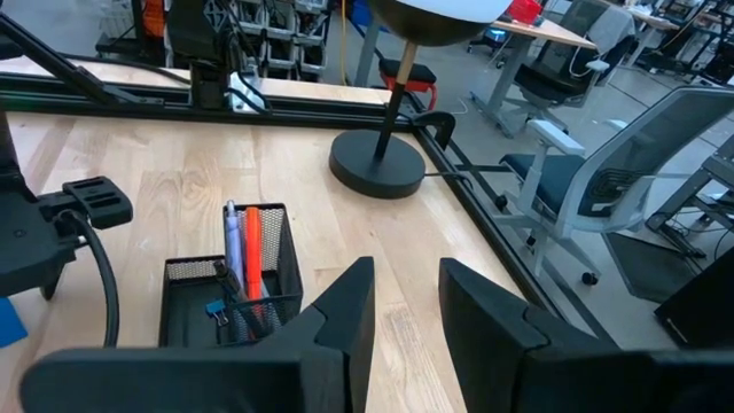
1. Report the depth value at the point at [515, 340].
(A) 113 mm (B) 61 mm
B
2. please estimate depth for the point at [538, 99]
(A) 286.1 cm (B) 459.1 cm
A
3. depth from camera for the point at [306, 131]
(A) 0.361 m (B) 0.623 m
B
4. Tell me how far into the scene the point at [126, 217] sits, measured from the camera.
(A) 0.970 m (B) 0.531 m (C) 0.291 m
C
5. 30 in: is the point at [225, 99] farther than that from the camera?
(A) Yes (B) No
B
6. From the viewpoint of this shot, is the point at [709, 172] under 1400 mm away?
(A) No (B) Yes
A
